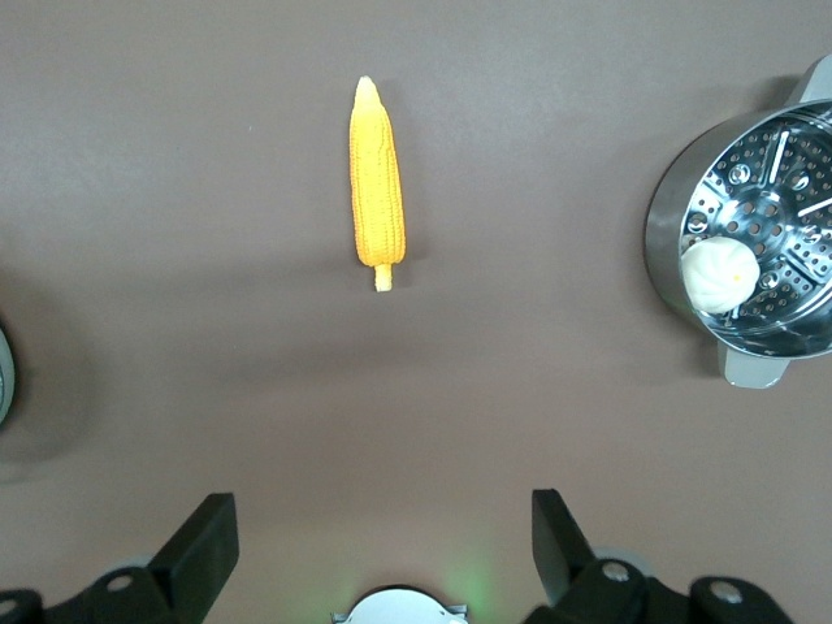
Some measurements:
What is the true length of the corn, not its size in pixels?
21.0 cm
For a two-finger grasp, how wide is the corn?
4.9 cm
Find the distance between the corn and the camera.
48.7 cm
